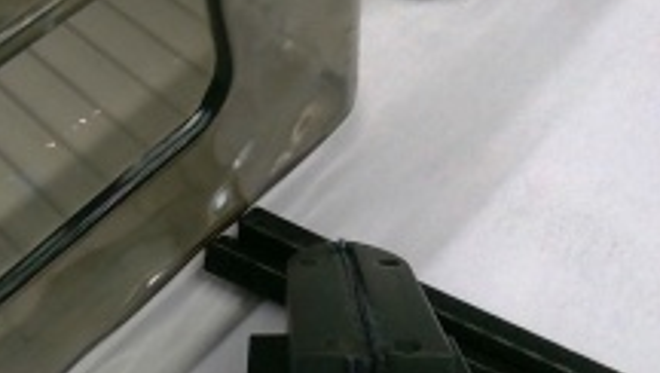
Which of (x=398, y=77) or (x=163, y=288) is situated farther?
(x=398, y=77)

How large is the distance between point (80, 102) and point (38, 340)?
0.199 feet

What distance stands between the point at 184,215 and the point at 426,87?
0.200 feet

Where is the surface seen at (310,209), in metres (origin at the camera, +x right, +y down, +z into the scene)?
(-0.004, 0.005, 0.129)

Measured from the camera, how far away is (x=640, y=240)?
0.409 feet

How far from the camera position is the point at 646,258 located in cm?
12.3

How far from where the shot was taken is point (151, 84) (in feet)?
0.47

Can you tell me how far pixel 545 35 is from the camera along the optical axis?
151mm

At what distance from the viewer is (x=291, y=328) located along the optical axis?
3.14 inches

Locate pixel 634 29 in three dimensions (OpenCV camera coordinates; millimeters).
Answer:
(65, -33, 151)

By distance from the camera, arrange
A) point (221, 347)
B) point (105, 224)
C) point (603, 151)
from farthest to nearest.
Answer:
point (603, 151), point (221, 347), point (105, 224)

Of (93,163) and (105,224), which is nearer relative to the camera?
(105,224)

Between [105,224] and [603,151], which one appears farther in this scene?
[603,151]

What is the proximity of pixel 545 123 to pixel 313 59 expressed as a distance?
53 mm

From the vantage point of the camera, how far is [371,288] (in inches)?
3.50

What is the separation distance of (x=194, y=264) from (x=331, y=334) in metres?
0.05

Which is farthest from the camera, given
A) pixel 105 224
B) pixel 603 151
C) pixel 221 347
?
pixel 603 151

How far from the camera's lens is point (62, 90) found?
143 millimetres

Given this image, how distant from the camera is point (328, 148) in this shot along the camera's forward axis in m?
0.14

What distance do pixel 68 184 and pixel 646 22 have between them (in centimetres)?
12.7

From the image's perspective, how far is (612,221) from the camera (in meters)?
0.13

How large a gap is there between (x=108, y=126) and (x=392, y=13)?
2.66 inches

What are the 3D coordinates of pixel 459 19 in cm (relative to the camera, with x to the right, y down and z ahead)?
(2.8, -3.6, 15.4)
